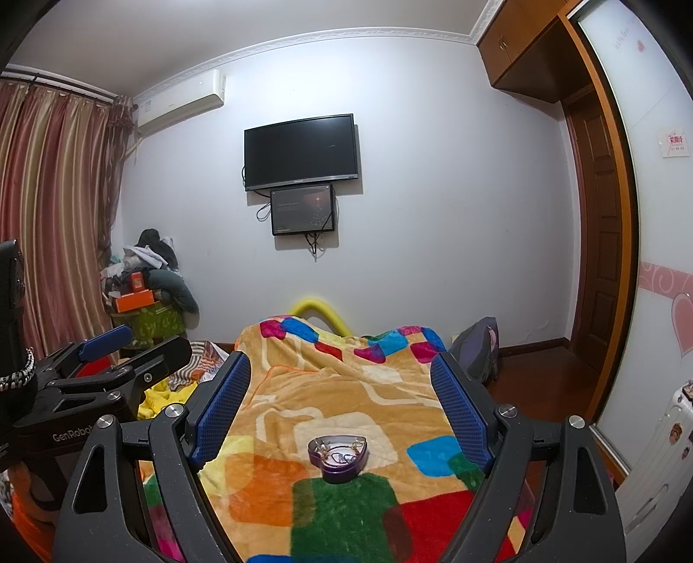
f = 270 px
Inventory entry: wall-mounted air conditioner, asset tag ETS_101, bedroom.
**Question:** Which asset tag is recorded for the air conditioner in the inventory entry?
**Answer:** The recorded asset tag is ETS_101.

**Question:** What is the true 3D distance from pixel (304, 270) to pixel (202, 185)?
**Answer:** 1.00 metres

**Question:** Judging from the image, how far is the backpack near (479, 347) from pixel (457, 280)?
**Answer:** 0.47 metres

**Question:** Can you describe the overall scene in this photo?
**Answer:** The photo shows a bedroom with a colorful cover spread over a bed, seen between the two dark jaws of a gripper. Two dark screens hang on the pale wall, with an air conditioner and striped curtains to the left. On the right are a wooden door and a pale panel decorated with a heart.

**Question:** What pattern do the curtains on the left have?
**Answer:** The curtains have vertical stripes.

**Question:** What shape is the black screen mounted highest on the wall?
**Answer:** It is rectangular.

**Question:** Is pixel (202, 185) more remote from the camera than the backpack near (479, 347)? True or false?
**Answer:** true

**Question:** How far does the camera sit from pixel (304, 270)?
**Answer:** 1.74 metres

